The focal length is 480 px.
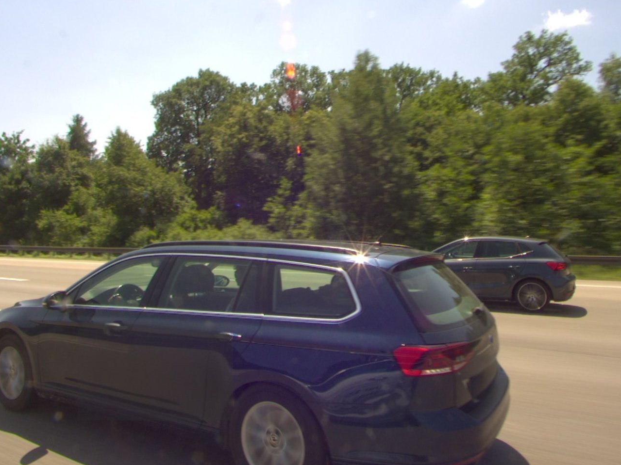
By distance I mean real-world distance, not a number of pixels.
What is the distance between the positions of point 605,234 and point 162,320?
2461cm

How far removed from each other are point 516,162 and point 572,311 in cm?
1433

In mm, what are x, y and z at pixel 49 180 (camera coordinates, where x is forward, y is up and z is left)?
(44979, 4818, 24907)

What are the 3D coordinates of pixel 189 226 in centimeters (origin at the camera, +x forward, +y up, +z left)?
(3834, 45, 976)

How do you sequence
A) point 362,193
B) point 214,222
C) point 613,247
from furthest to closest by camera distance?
1. point 214,222
2. point 362,193
3. point 613,247

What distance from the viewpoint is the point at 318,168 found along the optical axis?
92.5 ft

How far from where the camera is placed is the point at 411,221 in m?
26.0

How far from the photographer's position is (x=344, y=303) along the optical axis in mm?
3749

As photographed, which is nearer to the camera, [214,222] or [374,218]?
[374,218]

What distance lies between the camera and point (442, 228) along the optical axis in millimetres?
25146

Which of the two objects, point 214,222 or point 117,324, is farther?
point 214,222

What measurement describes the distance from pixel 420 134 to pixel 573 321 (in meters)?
32.5

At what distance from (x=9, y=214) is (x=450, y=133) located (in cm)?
4124

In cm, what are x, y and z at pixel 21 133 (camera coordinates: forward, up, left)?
(5473, 1109, 3355)

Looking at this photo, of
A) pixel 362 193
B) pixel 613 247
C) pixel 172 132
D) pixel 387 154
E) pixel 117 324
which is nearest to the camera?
pixel 117 324

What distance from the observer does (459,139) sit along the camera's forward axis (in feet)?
113

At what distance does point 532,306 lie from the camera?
1021 centimetres

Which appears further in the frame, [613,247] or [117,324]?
[613,247]

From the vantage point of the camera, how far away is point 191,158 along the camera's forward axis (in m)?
52.8

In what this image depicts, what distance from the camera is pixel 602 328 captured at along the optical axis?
7.82 m

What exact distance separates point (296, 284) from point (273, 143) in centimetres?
4311

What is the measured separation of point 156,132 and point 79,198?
56.2ft

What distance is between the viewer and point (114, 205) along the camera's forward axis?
133 feet
